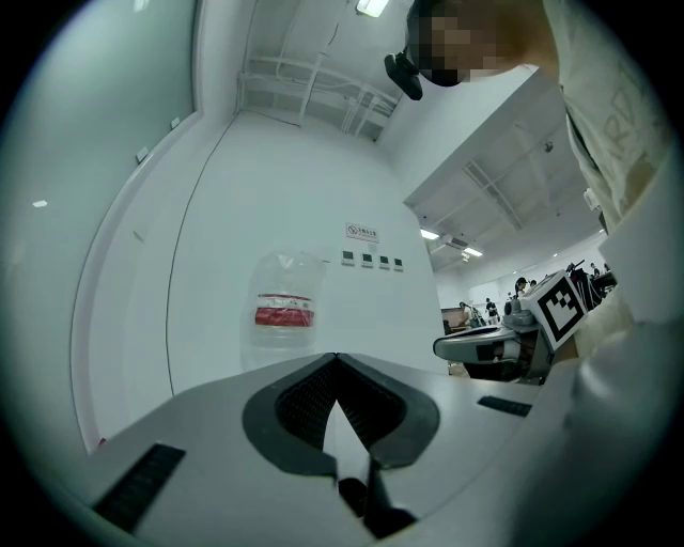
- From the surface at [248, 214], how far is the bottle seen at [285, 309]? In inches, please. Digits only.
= 25.7
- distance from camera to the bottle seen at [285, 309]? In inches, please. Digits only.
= 19.7
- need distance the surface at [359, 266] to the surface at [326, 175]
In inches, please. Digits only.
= 31.8
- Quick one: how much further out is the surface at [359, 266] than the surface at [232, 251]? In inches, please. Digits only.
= 11.2
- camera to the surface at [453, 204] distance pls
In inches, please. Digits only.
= 124.3
